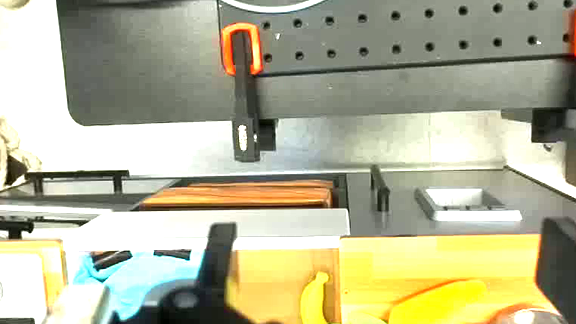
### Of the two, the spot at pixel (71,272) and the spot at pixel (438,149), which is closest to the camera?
the spot at pixel (71,272)

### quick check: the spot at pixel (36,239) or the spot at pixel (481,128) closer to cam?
the spot at pixel (36,239)

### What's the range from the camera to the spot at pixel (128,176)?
approx. 45.8in

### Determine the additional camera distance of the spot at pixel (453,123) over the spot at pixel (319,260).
approx. 17.5in

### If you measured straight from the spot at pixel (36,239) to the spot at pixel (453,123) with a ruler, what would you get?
approx. 32.8in

